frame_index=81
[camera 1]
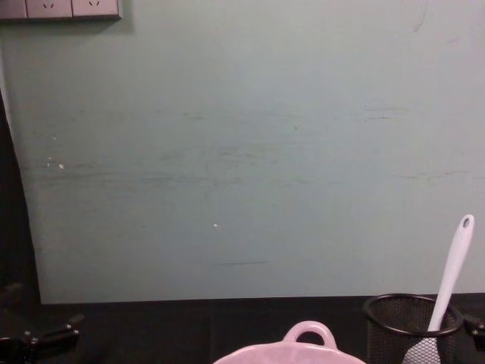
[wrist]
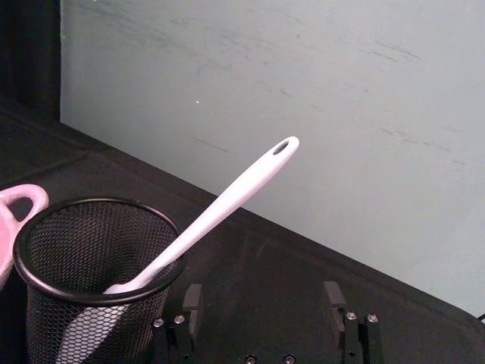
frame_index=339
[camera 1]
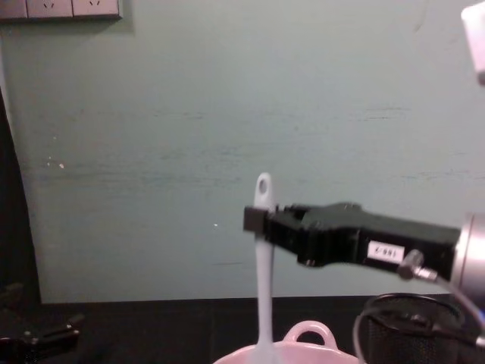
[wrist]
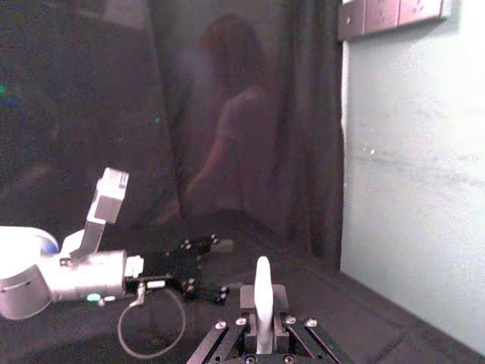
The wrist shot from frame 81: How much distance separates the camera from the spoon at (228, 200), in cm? 17
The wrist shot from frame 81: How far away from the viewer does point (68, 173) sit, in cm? 39
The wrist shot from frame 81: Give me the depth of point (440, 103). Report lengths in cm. 57
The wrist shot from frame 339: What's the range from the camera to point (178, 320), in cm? 46
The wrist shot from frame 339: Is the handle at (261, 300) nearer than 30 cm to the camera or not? yes
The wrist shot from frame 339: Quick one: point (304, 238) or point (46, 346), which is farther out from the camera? point (304, 238)
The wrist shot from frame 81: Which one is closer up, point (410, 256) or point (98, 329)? point (98, 329)
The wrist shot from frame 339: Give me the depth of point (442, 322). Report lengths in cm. 72
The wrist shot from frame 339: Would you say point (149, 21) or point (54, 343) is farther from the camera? point (149, 21)
